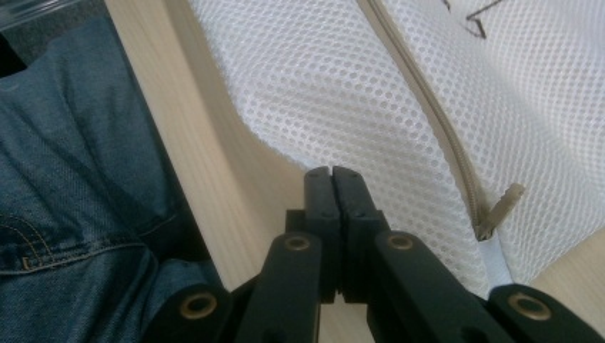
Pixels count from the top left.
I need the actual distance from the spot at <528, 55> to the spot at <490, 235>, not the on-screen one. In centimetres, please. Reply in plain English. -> The Euclidean distance from the spot at <528, 55> to the spot at <490, 235> measures 11.9 centimetres.
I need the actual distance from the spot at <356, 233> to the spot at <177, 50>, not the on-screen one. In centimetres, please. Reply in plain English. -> The Euclidean distance from the spot at <356, 233> to the spot at <177, 50> measures 16.9 centimetres.
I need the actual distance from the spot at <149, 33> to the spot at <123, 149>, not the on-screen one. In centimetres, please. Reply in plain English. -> The Euclidean distance from the spot at <149, 33> to the spot at <123, 149> measures 9.0 centimetres.
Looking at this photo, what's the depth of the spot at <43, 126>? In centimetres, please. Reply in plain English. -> In this image, the depth of the spot at <43, 126> is roughly 21.8 centimetres.
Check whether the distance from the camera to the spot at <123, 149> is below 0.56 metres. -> Yes.
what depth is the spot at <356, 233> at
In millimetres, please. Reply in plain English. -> The spot at <356, 233> is at a depth of 78 millimetres.
